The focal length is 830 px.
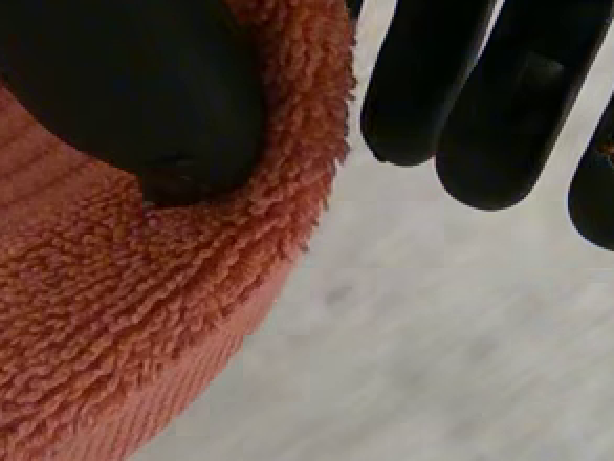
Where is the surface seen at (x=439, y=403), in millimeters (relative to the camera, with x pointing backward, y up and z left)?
(-542, -114, -88)

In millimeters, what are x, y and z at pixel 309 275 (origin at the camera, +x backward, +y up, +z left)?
(-545, -30, -2)

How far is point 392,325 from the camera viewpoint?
1.798 ft

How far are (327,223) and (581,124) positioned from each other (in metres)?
0.215

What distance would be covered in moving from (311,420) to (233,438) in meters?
0.050

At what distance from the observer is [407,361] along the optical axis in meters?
0.544

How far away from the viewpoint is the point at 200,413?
20.17 inches

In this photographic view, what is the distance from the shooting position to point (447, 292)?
560 millimetres

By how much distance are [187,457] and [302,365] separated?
90mm

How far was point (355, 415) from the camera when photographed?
0.530 m

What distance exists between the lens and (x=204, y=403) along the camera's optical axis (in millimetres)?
515

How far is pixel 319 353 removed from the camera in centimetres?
53.5

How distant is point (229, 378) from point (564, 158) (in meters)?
0.292

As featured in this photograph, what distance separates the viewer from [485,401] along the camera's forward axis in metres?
0.549

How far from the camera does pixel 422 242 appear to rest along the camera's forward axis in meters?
0.565

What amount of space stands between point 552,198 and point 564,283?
0.064m

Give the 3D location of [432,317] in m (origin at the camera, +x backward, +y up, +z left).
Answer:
(-0.554, -0.059, -0.085)
